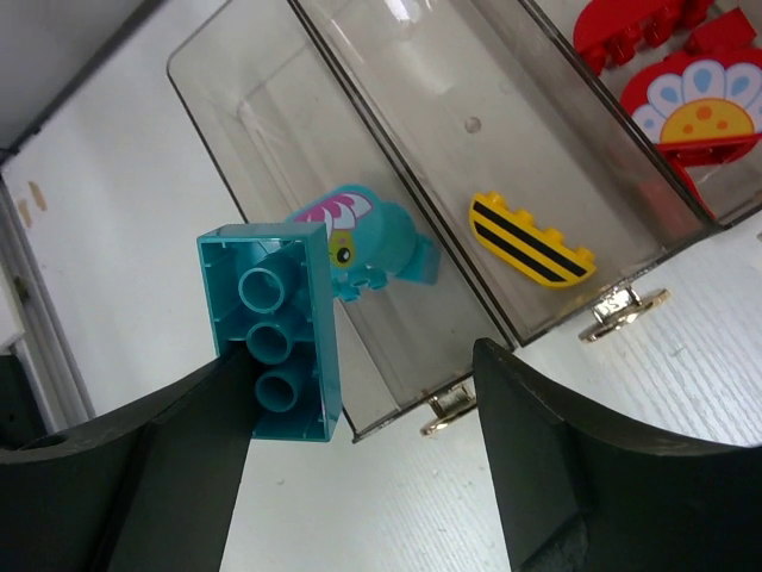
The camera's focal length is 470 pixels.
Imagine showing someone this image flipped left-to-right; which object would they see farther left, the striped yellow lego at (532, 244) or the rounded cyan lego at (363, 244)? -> the striped yellow lego
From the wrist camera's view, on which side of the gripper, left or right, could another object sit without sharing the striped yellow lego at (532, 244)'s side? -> left
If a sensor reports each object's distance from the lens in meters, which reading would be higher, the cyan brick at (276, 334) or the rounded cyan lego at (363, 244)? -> the rounded cyan lego
